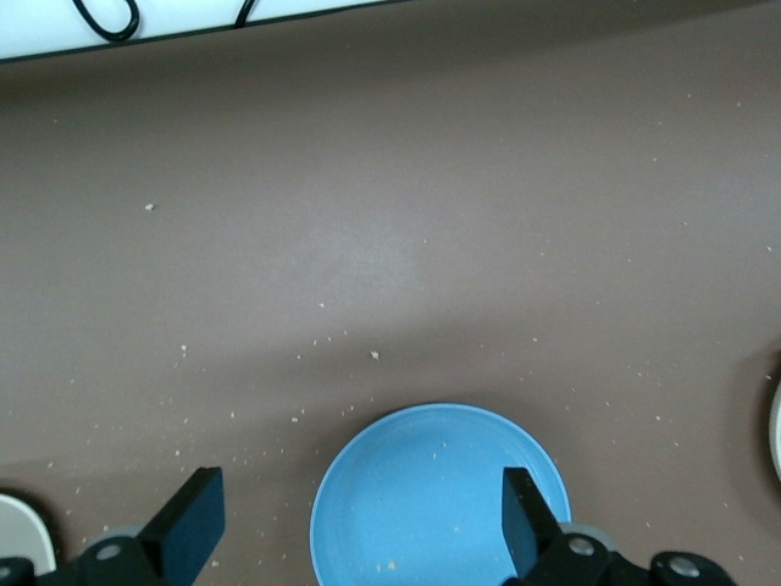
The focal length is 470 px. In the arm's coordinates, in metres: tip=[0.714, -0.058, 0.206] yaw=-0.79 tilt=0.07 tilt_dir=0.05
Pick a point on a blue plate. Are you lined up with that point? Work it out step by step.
Blue plate: at (408, 507)
Spot straight below the gripper: (369, 368)
Gap right in the image ~ 0.028 m
Gap up in the image ~ -0.109 m
Image right, in the arm's axes = (cos(yaw), sin(yaw)) = (cos(-0.79), sin(-0.79)) = (0.704, -0.710)
Image up, in the arm's axes = (-sin(yaw), cos(yaw)) = (0.710, 0.704)
Move = gap right * image right + gap up * image up = 0.028 * (0.704, -0.710) + (-0.109) * (0.710, 0.704) = (-0.058, -0.097) m
Goal = tip + move = (0.714, -0.058) + (-0.058, -0.097) = (0.656, -0.155) m
Length of the move = sqrt((-0.058)**2 + (-0.097)**2) = 0.113 m
Lined up (within 0.02 m)? 0.113 >= 0.02, so no
